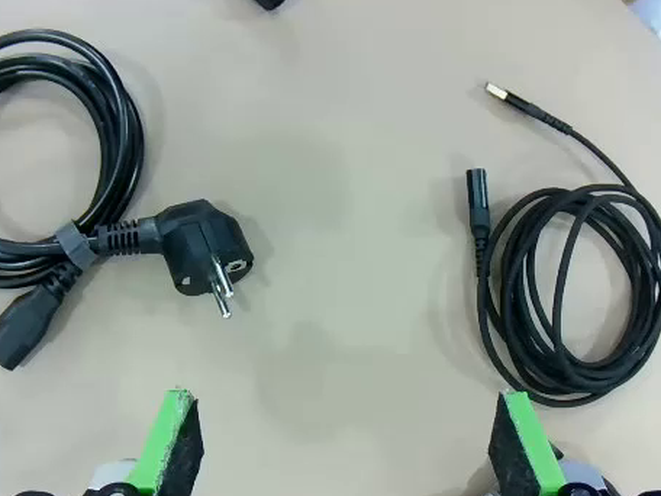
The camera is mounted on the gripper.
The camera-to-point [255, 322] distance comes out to 247 mm.
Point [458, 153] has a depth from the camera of 280 mm.
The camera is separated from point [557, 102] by 300 mm.
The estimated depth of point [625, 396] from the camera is 277 mm.
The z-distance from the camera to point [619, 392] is 277 mm.
